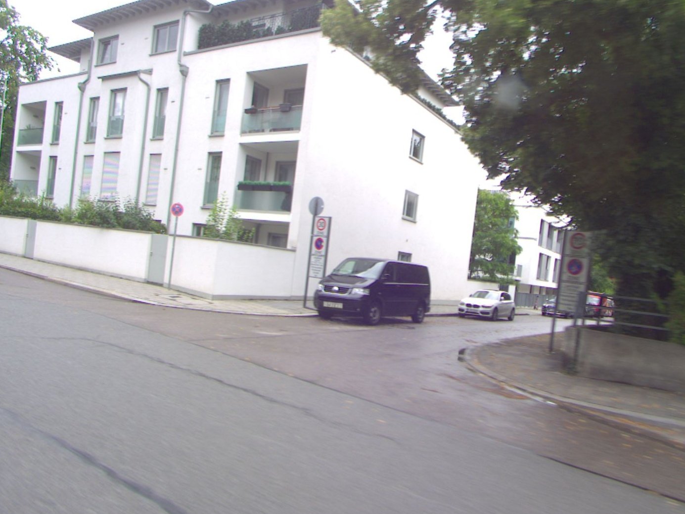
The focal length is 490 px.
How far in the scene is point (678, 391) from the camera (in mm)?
7818

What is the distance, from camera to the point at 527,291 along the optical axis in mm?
44521

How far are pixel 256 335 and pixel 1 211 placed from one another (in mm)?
20215

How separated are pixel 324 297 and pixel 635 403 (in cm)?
870

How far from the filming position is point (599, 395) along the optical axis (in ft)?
24.3

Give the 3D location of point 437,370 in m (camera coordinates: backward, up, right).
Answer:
(-8.42, -1.92, 1.67)

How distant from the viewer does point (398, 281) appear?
48.9ft

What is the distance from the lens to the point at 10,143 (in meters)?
36.9

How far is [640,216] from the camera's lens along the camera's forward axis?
8.37 metres

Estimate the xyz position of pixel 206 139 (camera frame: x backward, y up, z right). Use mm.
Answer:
(-21002, 4654, -5577)

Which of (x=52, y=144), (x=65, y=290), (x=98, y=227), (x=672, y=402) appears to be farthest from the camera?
(x=52, y=144)

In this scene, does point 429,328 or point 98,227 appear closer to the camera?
point 429,328

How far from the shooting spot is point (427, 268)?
25813 mm

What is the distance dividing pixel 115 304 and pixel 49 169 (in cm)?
1999

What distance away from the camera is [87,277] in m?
17.3

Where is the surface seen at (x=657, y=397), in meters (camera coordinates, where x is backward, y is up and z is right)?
(-7.41, -2.18, 5.07)

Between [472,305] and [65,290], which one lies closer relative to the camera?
[65,290]

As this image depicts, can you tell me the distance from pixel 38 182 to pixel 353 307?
2391cm

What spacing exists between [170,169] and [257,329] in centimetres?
1406

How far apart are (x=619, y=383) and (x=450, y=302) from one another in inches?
802

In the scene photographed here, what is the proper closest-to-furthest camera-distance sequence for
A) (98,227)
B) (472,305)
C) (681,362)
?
(681,362) < (98,227) < (472,305)

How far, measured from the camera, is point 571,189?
10.1 m

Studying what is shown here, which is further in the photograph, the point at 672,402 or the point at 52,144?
the point at 52,144
